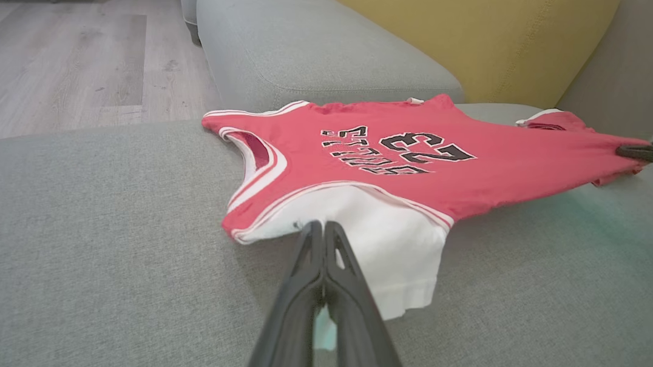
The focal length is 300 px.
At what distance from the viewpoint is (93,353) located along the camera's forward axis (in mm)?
158

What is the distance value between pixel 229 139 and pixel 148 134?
0.322 feet

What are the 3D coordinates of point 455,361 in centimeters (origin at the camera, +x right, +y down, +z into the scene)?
(8.9, 12.3, 19.4)

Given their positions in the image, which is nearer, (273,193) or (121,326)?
(121,326)

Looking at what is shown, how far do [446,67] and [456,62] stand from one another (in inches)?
1.34

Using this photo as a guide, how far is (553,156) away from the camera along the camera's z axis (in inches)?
12.33

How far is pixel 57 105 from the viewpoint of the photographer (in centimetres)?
97.7

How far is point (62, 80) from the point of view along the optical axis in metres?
1.101

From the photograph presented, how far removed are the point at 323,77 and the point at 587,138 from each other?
0.450 metres

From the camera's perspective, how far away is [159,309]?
18.3 centimetres

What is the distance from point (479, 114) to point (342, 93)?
264mm

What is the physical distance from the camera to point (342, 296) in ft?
0.237

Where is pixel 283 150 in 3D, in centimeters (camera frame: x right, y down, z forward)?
(-4.8, -3.6, 32.8)

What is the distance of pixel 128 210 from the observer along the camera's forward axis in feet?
0.794

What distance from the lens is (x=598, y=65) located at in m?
0.819

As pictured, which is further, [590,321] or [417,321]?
[590,321]

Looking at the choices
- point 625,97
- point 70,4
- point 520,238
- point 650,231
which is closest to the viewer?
point 520,238

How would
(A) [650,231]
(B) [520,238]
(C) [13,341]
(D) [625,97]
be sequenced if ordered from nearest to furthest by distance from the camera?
(C) [13,341], (B) [520,238], (A) [650,231], (D) [625,97]

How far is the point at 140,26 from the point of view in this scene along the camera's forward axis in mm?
1685

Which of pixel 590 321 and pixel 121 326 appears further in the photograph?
pixel 590 321

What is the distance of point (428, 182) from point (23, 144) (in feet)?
1.385

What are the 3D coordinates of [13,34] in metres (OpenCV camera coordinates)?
(-1.507, -0.725, 1.364)

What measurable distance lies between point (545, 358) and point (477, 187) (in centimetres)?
14.1
